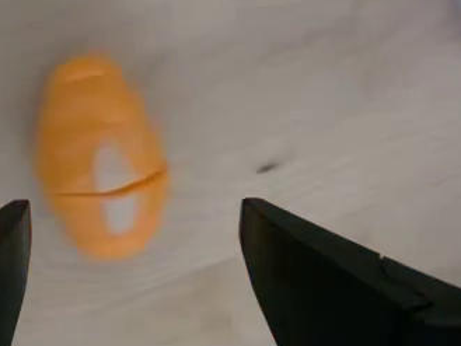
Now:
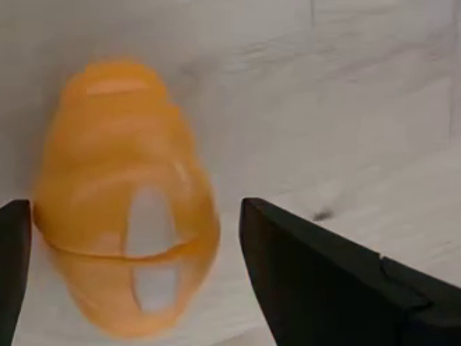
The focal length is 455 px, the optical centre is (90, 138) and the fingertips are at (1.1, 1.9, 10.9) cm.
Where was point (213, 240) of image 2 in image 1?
[163, 180]
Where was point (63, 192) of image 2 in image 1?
[52, 149]
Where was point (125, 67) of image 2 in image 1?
[92, 60]
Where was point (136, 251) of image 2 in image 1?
[102, 187]
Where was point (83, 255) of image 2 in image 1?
[64, 194]
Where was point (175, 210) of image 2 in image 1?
[130, 157]
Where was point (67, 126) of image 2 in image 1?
[51, 105]
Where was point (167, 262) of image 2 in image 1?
[127, 195]
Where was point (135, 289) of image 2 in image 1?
[104, 217]
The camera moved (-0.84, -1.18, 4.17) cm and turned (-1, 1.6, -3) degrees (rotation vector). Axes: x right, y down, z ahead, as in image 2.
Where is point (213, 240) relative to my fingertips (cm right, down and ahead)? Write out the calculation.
Same point in image 1: (163, 180)
Lens distortion: small
Corrected for the turn = (163, 180) rotated by (1, -1.6, 3) degrees = (148, 175)
Shift in x = 148 - 213 = -65 px
Pixels from centre = 148 - 90 = 58 px
Depth = (focal length * move right - pixels from centre * move ahead) / shift = (455 * (-0.84) - 58 * 4.17) / (-65) = (-382.2 - 241.86) / (-65) = -624.06 / (-65) = 9.6 cm
Right of the camera = (x - centre x) * depth / focal length = (213 - 90) * 9.6 / 455 = 2.6 cm
Down from the camera = (y - centre y) * depth / focal length = (240 - 138) * 9.6 / 455 = 2.2 cm
Offset = (right, down, depth) - fingertips = (2.6, 2.2, 9.6) - (1.1, 1.9, 10.9) = (1.5, 0.3, -1.3) cm
Between the fingers? yes
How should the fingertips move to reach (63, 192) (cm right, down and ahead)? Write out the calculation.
Same point in image 1: (52, 149)
Lens distortion: small
Corrected for the turn = (52, 149) rotated by (1, -1.6, 3) degrees = (39, 139)
Shift in y = 139 - 192 = -53 px
Pixels from centre = 139 - 138 = 1 px
Depth = (focal length * move down - pixels from centre * move ahead) / shift = (455 * (-1.18) - 1 * 4.17) / (-53) = (-536.9 - 4.17) / (-53) = -541.07 / (-53) = 10.2 cm
Right of the camera = (x - centre x) * depth / focal length = (63 - 90) * 10.2 / 455 = -0.6 cm
Down from the camera = (y - centre y) * depth / focal length = (192 - 138) * 10.2 / 455 = 1.2 cm
Offset = (right, down, depth) - fingertips = (-0.6, 1.2, 10.2) - (1.1, 1.9, 10.9) = (-1.7, -0.7, -0.7) cm
Between the fingers? yes
